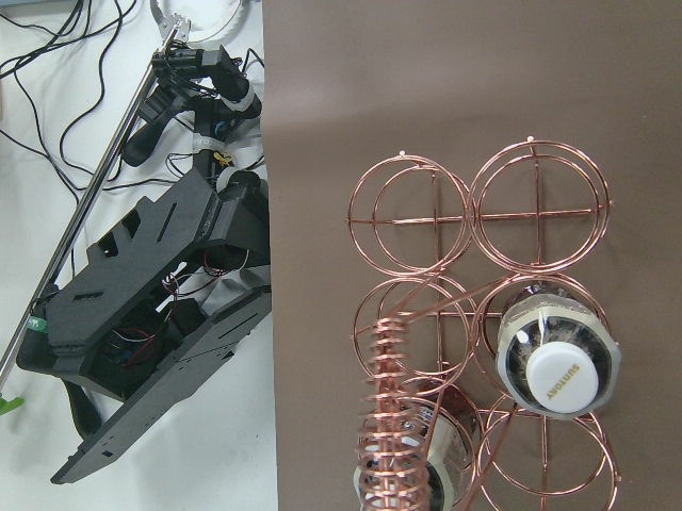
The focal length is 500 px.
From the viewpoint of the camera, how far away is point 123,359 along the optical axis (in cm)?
56.4

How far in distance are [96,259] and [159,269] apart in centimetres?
12.2

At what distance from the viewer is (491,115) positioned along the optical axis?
44.0 cm

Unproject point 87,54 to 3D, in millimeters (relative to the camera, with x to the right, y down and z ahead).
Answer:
(-385, -309, 749)

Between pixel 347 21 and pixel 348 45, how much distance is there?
0.02 meters

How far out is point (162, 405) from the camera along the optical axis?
2.031 ft

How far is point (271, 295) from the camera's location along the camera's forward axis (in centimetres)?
54.6

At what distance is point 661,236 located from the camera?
1.295 ft

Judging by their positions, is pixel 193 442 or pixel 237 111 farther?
pixel 193 442

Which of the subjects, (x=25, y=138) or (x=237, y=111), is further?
(x=25, y=138)

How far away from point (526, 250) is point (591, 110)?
12.7cm

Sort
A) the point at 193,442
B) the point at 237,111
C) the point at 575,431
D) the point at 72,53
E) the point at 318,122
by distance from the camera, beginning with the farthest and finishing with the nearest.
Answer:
the point at 72,53, the point at 193,442, the point at 237,111, the point at 318,122, the point at 575,431

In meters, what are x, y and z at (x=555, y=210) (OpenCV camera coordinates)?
(0.183, -0.041, 0.423)

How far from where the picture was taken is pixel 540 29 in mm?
423

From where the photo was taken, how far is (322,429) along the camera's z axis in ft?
1.67

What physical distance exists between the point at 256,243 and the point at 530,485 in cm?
35.9

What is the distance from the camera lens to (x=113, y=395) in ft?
1.82

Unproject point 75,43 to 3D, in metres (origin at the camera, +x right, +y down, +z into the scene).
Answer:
(-0.409, -0.331, 0.758)

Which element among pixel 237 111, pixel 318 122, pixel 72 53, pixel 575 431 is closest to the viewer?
pixel 575 431

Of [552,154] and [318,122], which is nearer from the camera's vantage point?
[552,154]

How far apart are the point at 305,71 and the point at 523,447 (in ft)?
1.36

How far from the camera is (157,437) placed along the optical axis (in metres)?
0.70

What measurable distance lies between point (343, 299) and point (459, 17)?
28.4 cm
